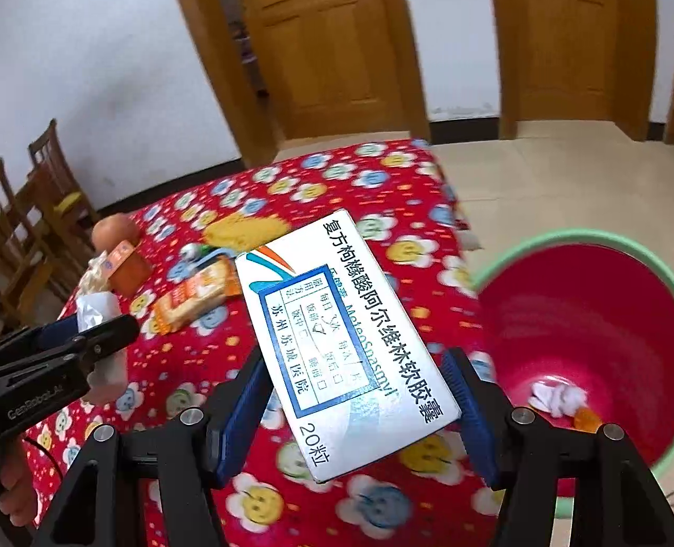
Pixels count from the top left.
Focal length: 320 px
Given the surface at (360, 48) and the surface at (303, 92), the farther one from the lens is the surface at (303, 92).
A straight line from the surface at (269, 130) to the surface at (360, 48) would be 0.70 m long.
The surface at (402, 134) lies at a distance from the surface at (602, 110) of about 1.27 m.
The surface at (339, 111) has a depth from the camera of 1.64 m.
